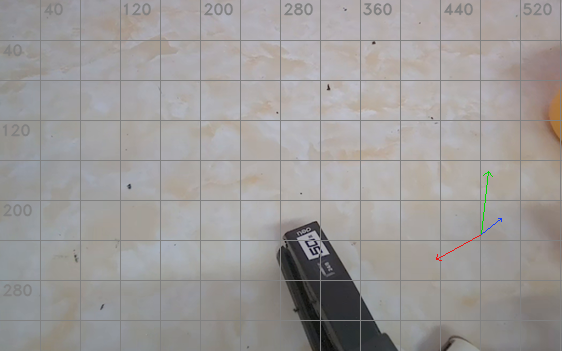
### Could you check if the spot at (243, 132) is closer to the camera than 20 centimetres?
Nope

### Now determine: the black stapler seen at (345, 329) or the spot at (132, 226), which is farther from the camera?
The spot at (132, 226)

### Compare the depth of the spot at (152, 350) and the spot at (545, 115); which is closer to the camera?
The spot at (152, 350)

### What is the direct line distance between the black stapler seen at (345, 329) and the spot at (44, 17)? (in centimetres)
39.9 centimetres

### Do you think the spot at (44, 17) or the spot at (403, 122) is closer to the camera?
The spot at (403, 122)

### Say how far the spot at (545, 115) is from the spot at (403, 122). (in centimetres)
14.4 centimetres

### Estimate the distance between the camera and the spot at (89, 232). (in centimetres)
26.5 centimetres

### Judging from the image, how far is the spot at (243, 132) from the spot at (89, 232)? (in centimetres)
13.5 centimetres

